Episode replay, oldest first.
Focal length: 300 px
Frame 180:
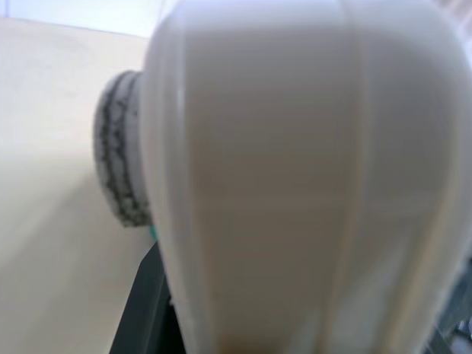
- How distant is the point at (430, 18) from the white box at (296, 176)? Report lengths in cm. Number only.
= 3.5
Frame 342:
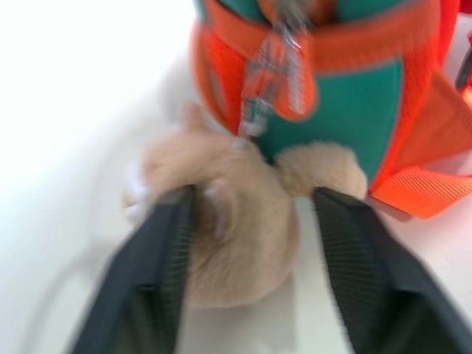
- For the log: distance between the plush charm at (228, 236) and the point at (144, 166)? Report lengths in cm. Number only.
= 3.9
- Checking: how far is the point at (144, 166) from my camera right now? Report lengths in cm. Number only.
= 10.5
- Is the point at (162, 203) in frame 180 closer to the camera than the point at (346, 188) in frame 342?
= yep
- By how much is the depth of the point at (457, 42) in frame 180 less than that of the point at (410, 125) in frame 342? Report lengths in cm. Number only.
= 6.6
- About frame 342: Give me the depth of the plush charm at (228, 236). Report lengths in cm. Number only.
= 9.5
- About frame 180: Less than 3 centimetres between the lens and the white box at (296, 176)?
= nope
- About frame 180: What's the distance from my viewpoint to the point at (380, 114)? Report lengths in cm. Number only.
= 4.2
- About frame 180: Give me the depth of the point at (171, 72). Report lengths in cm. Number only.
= 4.3
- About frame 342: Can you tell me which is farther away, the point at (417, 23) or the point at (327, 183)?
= point at (327, 183)
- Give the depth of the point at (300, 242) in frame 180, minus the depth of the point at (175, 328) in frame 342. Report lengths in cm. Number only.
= -2.7
